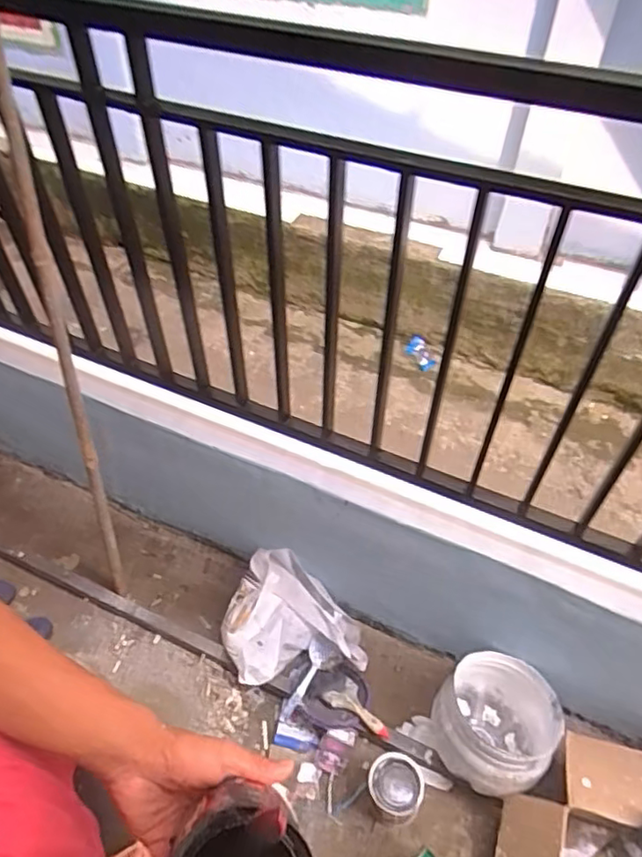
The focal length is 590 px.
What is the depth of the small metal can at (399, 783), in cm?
118.6
